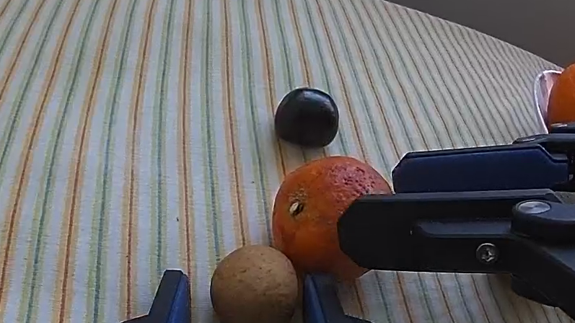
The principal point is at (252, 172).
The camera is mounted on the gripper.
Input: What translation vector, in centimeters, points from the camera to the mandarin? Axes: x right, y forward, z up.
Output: 2.1, 11.7, -1.2
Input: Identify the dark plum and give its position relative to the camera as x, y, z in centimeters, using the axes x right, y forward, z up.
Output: 2.2, 16.2, 1.9
